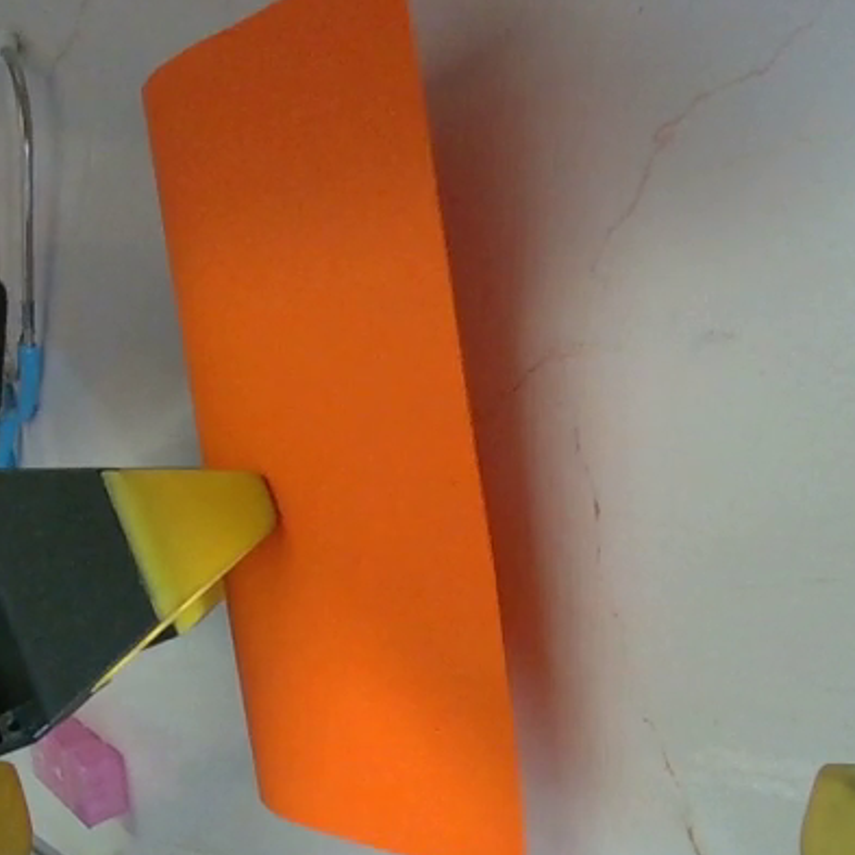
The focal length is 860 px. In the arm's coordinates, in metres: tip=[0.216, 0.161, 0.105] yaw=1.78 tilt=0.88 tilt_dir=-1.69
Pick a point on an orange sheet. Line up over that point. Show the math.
Orange sheet: pixel (286, 125)
Going straight down, the gripper lands at: (808, 613)
Offset right in the image: about -0.107 m
Offset up in the image: about 0.093 m
Image right, in the arm's axes = (cos(yaw), sin(yaw)) = (cos(1.78), sin(1.78)) = (-0.208, 0.978)
Image up, in the arm's axes = (-sin(yaw), cos(yaw)) = (-0.978, -0.208)
Move = offset right * image right + offset up * image up = -0.107 * (-0.208, 0.978) + 0.093 * (-0.978, -0.208) = (-0.069, -0.124) m
New position = tip + move = (0.216, 0.161) + (-0.069, -0.124) = (0.147, 0.037) m
Distance to move = sqrt((-0.069)^2 + (-0.124)^2) = 0.142 m
Lined up before moving (within 0.02 m)? 0.142 >= 0.02, so no
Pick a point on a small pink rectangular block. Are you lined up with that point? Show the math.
Small pink rectangular block: pixel (83, 771)
Going straight down, the gripper lands at: (808, 613)
Offset right in the image: about -0.344 m
Offset up in the image: about -0.175 m
Image right, in the arm's axes = (cos(yaw), sin(yaw)) = (cos(1.78), sin(1.78)) = (-0.208, 0.978)
Image up, in the arm's axes = (-sin(yaw), cos(yaw)) = (-0.978, -0.208)
Move = offset right * image right + offset up * image up = -0.344 * (-0.208, 0.978) + (-0.175) * (-0.978, -0.208) = (0.243, -0.300) m
New position = tip + move = (0.216, 0.161) + (0.243, -0.300) = (0.459, -0.139) m
Distance to move = sqrt(0.243^2 + (-0.300)^2) = 0.386 m
Lined up (within 0.02 m)? 0.386 >= 0.02, so no
